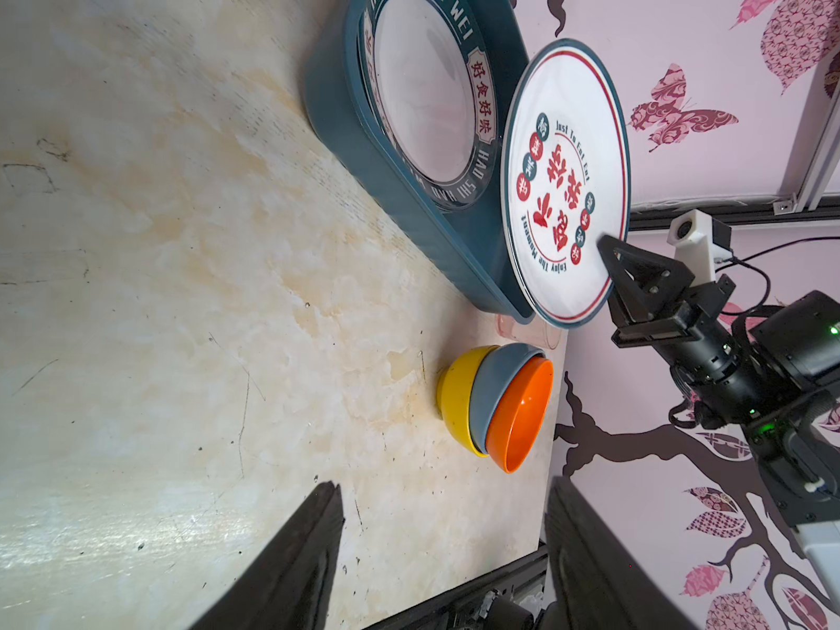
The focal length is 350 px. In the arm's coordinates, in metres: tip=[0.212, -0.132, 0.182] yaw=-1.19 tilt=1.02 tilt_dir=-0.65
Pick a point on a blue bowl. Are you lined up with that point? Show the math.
Blue bowl: at (506, 359)
Spot straight below the gripper: (178, 397)
Gap right in the picture ≈ 0.242 m
Gap up in the picture ≈ -0.006 m (as if seen from straight overhead; perspective puts the point's pixel above the landing spot)
Picture right, in the arm's axes = (cos(yaw), sin(yaw)) = (cos(-1.19), sin(-1.19)) = (0.372, -0.928)
Picture up, in the arm's axes = (-sin(yaw), cos(yaw)) = (0.928, 0.372)
Move = gap right × picture right + gap up × picture up = 0.242 × (0.372, -0.928) + (-0.006) × (0.928, 0.372) = (0.084, -0.227) m
Goal = tip + move = (0.212, -0.132) + (0.084, -0.227) = (0.296, -0.359) m
Distance to move = √(0.084² + (-0.227)²) = 0.242 m
Lined up (within 0.02 m)? 0.242 ≥ 0.02, so no
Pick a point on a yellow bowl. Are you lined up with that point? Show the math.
Yellow bowl: at (454, 386)
Spot straight below the gripper: (178, 397)
Gap right in the picture ≈ 0.230 m
Gap up in the picture ≈ -0.035 m (as if seen from straight overhead; perspective puts the point's pixel above the landing spot)
Picture right, in the arm's axes = (cos(yaw), sin(yaw)) = (cos(-1.19), sin(-1.19)) = (0.372, -0.928)
Picture up, in the arm's axes = (-sin(yaw), cos(yaw)) = (0.928, 0.372)
Move = gap right × picture right + gap up × picture up = 0.230 × (0.372, -0.928) + (-0.035) × (0.928, 0.372) = (0.053, -0.226) m
Goal = tip + move = (0.212, -0.132) + (0.053, -0.226) = (0.265, -0.358) m
Distance to move = √(0.053² + (-0.226)²) = 0.232 m
Lined up (within 0.02 m)? 0.232 ≥ 0.02, so no
